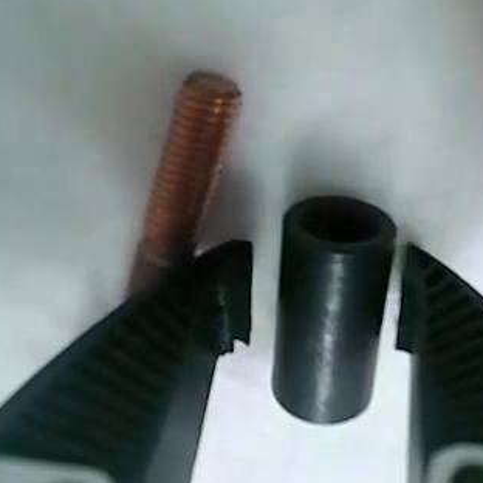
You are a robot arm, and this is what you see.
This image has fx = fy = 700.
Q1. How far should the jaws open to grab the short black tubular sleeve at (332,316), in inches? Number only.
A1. 0.8

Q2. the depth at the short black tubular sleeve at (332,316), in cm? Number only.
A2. 12.0

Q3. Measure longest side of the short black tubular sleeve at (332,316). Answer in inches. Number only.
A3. 1.7

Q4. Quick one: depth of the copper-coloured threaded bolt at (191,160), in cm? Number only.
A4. 11.3

